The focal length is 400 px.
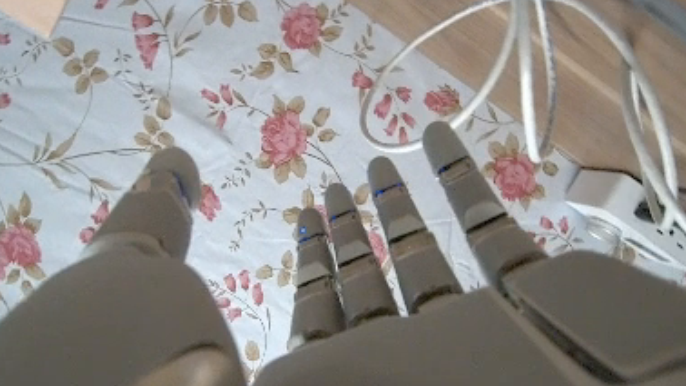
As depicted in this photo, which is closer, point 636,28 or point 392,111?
point 636,28

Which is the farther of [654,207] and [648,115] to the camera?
[654,207]

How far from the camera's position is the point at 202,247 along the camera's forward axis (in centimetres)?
48.3

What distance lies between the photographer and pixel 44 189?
46.8cm

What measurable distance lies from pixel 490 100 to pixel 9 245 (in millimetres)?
613

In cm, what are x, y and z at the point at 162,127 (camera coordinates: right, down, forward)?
(-21.7, -7.0, 47.4)

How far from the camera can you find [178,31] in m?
0.470

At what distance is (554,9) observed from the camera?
0.980 feet

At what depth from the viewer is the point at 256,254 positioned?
1.604 ft

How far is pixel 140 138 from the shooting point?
1.552 feet

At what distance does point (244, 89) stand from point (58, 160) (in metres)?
0.238

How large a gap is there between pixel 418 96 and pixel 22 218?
0.502m

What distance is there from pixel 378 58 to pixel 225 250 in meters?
0.282

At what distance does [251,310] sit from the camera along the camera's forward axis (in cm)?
49.1

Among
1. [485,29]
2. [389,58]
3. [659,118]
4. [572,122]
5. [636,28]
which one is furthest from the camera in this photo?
[389,58]

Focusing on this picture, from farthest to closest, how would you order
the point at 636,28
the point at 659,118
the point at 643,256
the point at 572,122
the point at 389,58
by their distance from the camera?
the point at 643,256, the point at 389,58, the point at 572,122, the point at 659,118, the point at 636,28

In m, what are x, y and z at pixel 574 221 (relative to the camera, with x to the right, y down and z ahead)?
(0.297, 0.037, 0.544)

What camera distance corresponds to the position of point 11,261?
0.469 metres

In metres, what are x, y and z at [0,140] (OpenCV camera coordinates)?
(-0.412, -0.057, 0.463)

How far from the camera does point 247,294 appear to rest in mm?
490

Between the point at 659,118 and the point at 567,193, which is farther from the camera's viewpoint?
the point at 567,193

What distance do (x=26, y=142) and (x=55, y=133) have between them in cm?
3.7

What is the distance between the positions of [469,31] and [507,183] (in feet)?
0.683
